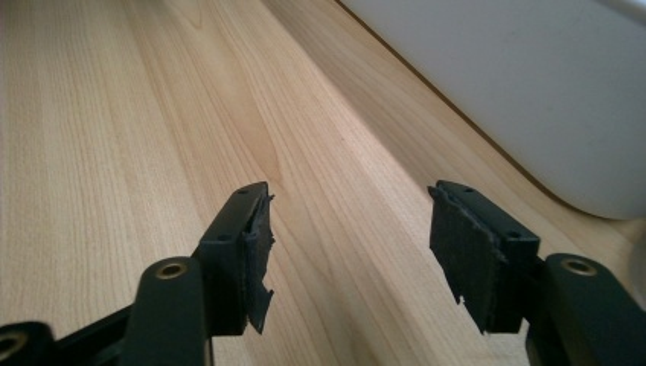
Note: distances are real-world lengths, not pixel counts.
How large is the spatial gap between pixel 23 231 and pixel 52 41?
0.491ft

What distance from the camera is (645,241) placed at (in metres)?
0.133

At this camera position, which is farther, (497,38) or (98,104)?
(98,104)

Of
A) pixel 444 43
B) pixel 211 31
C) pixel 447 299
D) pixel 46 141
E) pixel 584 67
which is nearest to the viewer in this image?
pixel 584 67

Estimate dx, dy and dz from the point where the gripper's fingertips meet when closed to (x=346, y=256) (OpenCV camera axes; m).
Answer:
(0.001, 0.024, 0.023)

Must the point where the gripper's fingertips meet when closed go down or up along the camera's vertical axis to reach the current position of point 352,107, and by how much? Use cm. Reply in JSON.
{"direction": "up", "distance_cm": 4.7}

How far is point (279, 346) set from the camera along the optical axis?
0.389 feet

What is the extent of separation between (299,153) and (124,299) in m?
0.097

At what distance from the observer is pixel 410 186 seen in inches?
5.99

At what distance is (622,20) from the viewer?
8.9cm

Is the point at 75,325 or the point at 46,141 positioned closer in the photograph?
the point at 75,325

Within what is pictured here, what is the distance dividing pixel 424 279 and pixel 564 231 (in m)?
0.064

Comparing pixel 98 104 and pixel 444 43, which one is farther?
pixel 98 104

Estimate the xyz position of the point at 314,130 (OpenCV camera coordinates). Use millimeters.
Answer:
(-4, -27, 173)

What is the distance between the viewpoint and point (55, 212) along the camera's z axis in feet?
0.499

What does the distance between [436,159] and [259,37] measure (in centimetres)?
14.0

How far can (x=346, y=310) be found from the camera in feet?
0.408

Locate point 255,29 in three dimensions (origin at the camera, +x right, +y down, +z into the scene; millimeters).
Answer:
(-45, -103, 222)

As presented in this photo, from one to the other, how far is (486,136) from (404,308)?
3.82 inches

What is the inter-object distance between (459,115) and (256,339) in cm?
14.4

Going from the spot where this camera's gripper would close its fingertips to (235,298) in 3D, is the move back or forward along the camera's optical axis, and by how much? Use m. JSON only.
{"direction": "back", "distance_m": 0.045}

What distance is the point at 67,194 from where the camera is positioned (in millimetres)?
157

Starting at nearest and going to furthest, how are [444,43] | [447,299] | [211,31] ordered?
[447,299] < [444,43] < [211,31]

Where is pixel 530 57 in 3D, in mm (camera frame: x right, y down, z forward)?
(75, -45, 118)

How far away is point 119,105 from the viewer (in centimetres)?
18.8

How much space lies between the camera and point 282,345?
119 mm

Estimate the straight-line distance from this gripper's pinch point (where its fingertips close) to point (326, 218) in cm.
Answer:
3.5
